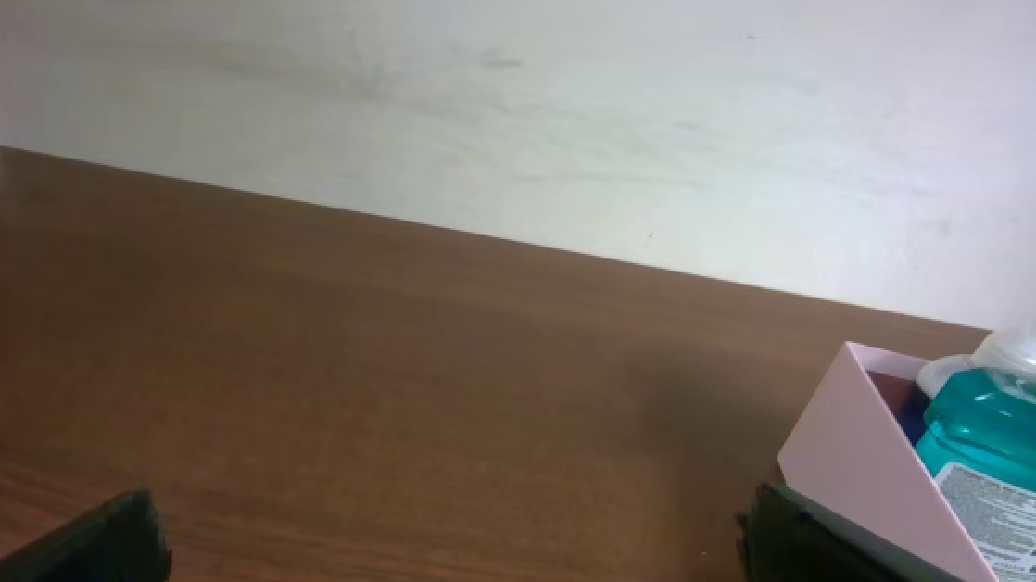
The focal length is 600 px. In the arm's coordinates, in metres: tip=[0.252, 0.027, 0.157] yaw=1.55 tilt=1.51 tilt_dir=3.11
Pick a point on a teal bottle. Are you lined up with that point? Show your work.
Teal bottle: at (988, 432)
Where the gripper would land if it went straight down: below the image
Error right in the image ≈ 0.228 m
Error up in the image ≈ 0.121 m
Image right, in the arm's axes = (cos(yaw), sin(yaw)) = (cos(1.55), sin(1.55)) = (0.021, 1.000)
Image up, in the arm's axes = (-sin(yaw), cos(yaw)) = (-1.000, 0.021)
Move = error right × image right + error up × image up = 0.228 × (0.021, 1.000) + 0.121 × (-1.000, 0.021) = (-0.116, 0.231) m
Target = tip + move = (0.252, 0.027) + (-0.116, 0.231) = (0.136, 0.258) m
Length of the move = √((-0.116)² + 0.231²) = 0.258 m
Lined up (within 0.02 m)? 0.258 ≥ 0.02, so no
